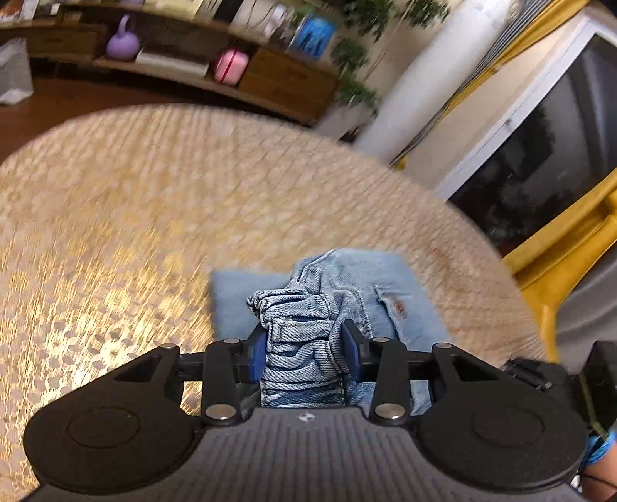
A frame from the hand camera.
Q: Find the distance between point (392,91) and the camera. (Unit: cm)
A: I'd estimate 157.1 cm.
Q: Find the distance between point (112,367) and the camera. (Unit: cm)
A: I'd estimate 16.0 cm.
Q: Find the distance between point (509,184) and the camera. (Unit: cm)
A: I'd estimate 153.2 cm.
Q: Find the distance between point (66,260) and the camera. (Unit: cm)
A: I'd estimate 18.0 cm.
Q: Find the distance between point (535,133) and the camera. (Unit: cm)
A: I'd estimate 125.5 cm.
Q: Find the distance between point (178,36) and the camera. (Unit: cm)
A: I'd estimate 118.2 cm.
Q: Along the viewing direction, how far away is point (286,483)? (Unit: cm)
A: Somewhere near 4.2 cm.
